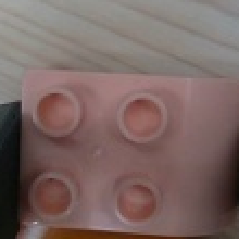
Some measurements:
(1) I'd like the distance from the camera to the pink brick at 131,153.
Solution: 8.7 centimeters
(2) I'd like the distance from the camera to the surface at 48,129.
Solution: 8.6 centimeters
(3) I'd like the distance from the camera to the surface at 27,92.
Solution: 8.8 centimeters
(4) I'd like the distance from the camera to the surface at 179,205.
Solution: 8.8 centimeters
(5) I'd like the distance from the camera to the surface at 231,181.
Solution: 9.1 centimeters
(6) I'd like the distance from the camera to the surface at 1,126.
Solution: 8.2 centimeters
